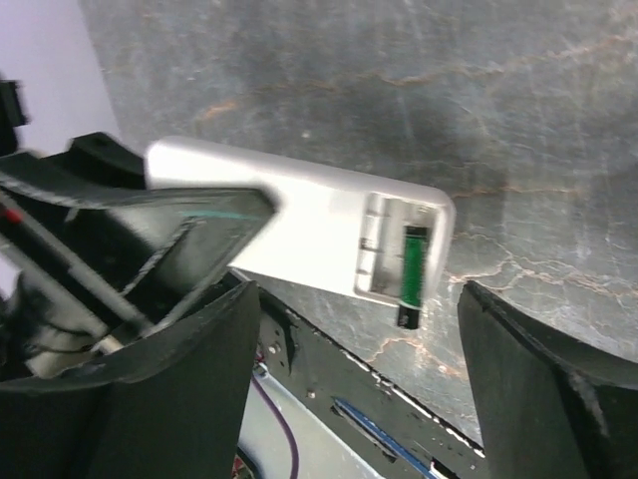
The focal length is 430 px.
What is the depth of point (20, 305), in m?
0.218
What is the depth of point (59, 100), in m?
0.526
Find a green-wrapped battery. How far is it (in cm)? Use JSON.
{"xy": [414, 232], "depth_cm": 17.1}
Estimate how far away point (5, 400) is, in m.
0.044
